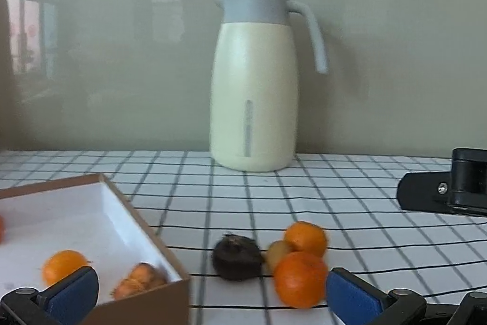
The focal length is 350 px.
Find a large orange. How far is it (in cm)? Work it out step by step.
Pixel: (300, 275)
Endpoints: (296, 308), (303, 251)
Size in pixels = sqrt((303 - 296)**2 + (308 - 251)**2) = 57 px
Actual size ~ 4.0 cm
Distance = focal length * actual size / size in pixels = 350 * 4.0 / 57 = 24.6 cm
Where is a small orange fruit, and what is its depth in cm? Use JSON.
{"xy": [307, 237], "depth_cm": 28.0}
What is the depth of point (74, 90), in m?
0.61
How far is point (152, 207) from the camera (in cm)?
40.1
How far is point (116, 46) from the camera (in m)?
0.59
